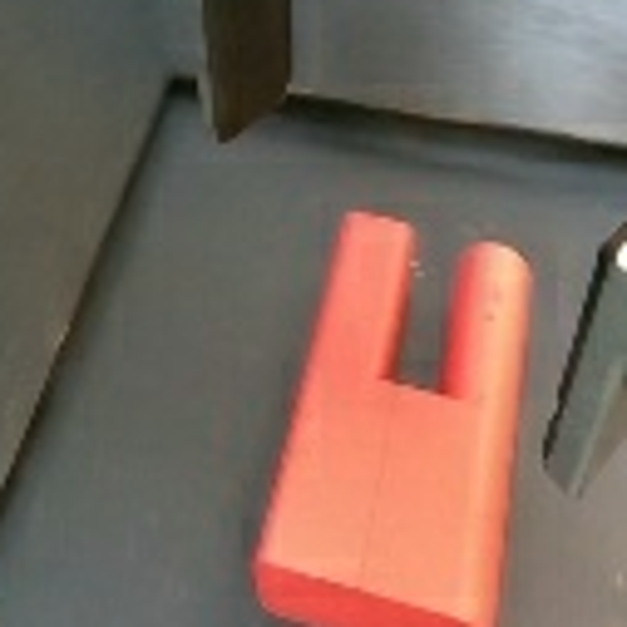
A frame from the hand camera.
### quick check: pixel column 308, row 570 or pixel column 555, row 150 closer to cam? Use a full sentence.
Pixel column 308, row 570 and pixel column 555, row 150 differ in depth, and the closer of them is pixel column 308, row 570.

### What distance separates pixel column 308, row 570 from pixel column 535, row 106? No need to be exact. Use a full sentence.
A straight line from pixel column 308, row 570 to pixel column 535, row 106 would be 17 centimetres long.

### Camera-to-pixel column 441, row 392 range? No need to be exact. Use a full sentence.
Looking through the camera, pixel column 441, row 392 is about 23 centimetres away.

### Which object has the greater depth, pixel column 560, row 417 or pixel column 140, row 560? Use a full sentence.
Comparing pixel column 140, row 560 and pixel column 560, row 417, the more distant object is pixel column 140, row 560.

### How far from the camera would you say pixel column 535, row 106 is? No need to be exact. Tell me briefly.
The depth of pixel column 535, row 106 is 30 centimetres.

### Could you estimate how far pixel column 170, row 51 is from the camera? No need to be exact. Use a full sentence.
In this image, the depth of pixel column 170, row 51 is roughly 32 centimetres.

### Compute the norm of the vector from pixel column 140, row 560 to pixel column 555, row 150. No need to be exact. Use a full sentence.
Measured in 3D, the distance from pixel column 140, row 560 to pixel column 555, row 150 is 19 centimetres.

